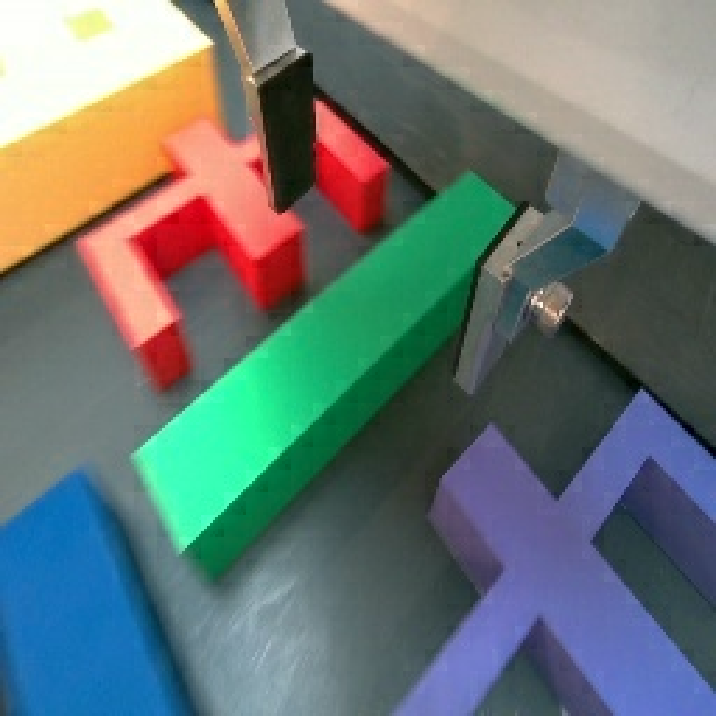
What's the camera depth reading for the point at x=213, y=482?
15.9 centimeters.
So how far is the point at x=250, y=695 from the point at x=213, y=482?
6.1 centimeters.
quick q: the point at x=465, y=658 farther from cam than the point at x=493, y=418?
Nope.
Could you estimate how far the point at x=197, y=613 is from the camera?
17.3 centimeters.
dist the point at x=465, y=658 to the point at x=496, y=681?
3.6 centimeters.
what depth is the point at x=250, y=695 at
16.1 centimeters.
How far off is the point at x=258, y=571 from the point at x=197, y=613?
2.6 centimeters.
